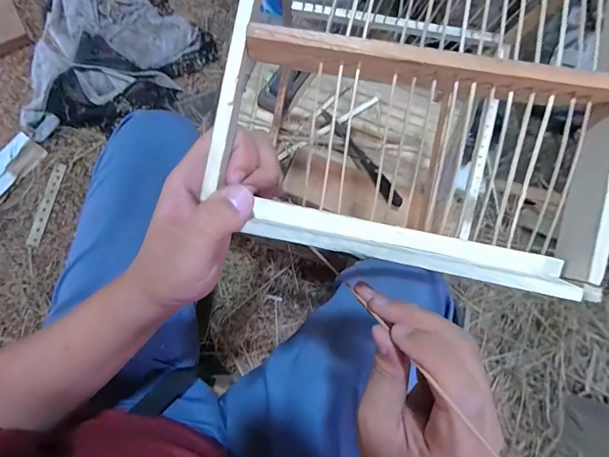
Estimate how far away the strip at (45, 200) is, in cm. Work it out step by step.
Opposite edges: (60, 163), (30, 247)
Physical size: about 20.8 cm
Size in pixels = sqrt((60 - 30)^2 + (247 - 163)^2) = 89 px
Focal length: about 390 px
Depth = focal length * physical size / size in pixels = 390 * 20.8 / 89 = 91.1 cm
